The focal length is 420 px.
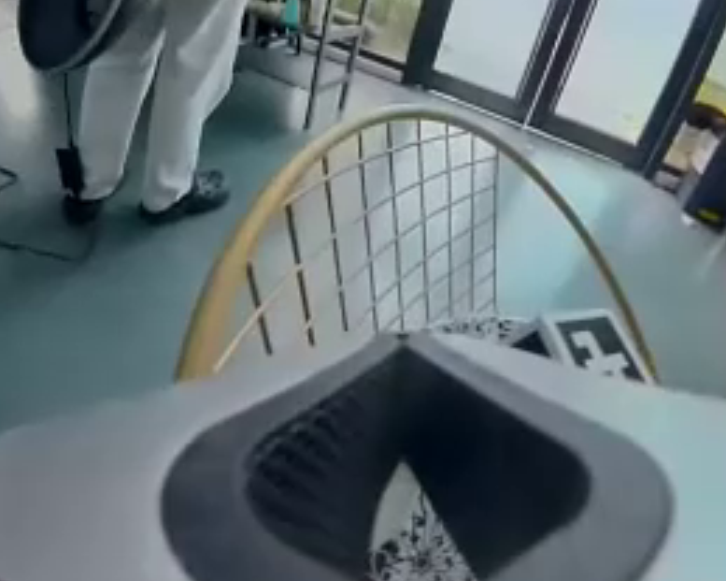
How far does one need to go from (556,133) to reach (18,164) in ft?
8.75

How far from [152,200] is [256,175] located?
0.42m

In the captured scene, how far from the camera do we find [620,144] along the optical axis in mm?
2174

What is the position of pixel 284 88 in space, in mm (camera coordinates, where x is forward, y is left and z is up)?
(1971, 422, 997)

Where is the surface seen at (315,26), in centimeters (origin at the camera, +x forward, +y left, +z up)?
(153.7, 22.6, 108.3)

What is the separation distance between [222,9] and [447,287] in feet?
3.18

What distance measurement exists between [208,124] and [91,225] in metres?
0.70

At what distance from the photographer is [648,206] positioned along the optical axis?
6.450 ft

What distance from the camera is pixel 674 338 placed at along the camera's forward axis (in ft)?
4.29

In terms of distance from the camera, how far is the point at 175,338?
976 mm

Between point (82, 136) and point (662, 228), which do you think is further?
point (662, 228)

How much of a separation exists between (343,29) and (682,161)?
2138mm

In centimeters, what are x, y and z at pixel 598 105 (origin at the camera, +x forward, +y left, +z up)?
(210.5, -140.7, 101.2)

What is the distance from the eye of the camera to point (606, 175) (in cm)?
211.4

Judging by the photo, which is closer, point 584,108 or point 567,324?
point 567,324

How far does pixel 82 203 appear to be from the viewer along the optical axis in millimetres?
1119

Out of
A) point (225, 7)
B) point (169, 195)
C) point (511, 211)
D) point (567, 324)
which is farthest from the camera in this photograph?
point (511, 211)

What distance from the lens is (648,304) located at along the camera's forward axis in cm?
141.6

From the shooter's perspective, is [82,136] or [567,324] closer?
[567,324]

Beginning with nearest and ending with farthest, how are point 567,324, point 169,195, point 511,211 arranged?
point 567,324, point 169,195, point 511,211

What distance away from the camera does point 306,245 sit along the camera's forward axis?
1279 mm

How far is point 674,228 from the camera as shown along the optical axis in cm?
184.0

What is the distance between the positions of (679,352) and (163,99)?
5.670ft
